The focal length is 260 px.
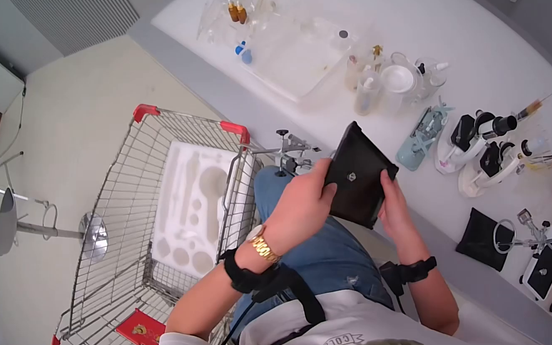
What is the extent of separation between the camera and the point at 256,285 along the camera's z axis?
12.96 inches

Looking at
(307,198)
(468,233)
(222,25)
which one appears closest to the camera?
(307,198)

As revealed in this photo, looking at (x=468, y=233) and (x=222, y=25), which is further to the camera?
(x=222, y=25)

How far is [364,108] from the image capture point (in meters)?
0.658

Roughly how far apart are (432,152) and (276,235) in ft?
1.845

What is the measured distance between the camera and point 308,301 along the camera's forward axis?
38.3 cm

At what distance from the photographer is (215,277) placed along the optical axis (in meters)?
0.319

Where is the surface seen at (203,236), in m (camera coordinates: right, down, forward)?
(-0.246, 0.218, 0.827)

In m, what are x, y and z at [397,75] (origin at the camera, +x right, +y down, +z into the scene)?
(0.296, -0.235, 0.550)

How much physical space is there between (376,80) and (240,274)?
0.499 metres

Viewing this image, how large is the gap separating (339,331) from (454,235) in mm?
524

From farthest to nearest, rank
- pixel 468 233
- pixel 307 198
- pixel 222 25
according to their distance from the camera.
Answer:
1. pixel 222 25
2. pixel 468 233
3. pixel 307 198

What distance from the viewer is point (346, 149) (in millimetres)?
364

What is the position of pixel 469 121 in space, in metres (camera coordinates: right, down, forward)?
(0.491, -0.119, 0.513)

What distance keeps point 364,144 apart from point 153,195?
0.896m

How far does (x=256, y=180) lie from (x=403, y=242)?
0.500 metres

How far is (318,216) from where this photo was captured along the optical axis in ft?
1.025

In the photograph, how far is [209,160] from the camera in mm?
849

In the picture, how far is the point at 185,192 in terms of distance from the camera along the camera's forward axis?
85.2 centimetres

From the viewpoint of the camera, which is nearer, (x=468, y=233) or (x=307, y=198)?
(x=307, y=198)

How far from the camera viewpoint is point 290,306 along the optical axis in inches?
15.72

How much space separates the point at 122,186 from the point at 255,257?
0.696m
